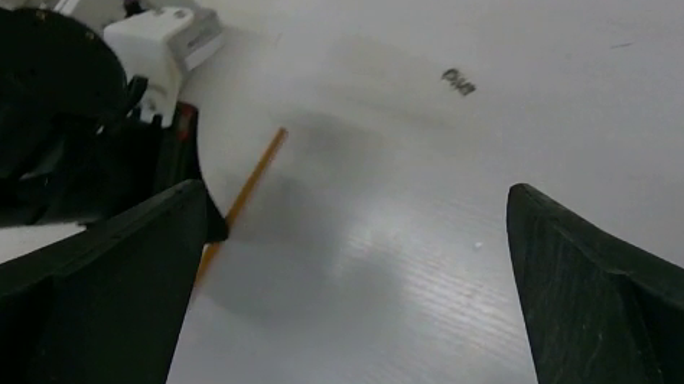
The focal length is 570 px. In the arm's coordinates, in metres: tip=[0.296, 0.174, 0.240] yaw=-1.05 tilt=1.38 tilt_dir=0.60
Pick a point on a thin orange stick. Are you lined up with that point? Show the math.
Thin orange stick: pixel (269, 155)
Spot straight below the gripper: (511, 324)
Error right in the image ≈ -0.175 m
Error up in the image ≈ 0.136 m
Image right, in the arm's axes = (cos(yaw), sin(yaw)) = (cos(-1.05), sin(-1.05)) = (0.498, -0.867)
Image up, in the arm's axes = (-sin(yaw), cos(yaw)) = (0.867, 0.498)
Move = error right × image right + error up × image up = -0.175 × (0.498, -0.867) + 0.136 × (0.867, 0.498) = (0.031, 0.219) m
Target = tip + move = (0.296, 0.174) + (0.031, 0.219) = (0.327, 0.393) m
Length of the move = √(0.031² + 0.219²) = 0.221 m
Lined up (within 0.02 m)? 0.221 ≥ 0.02, so no
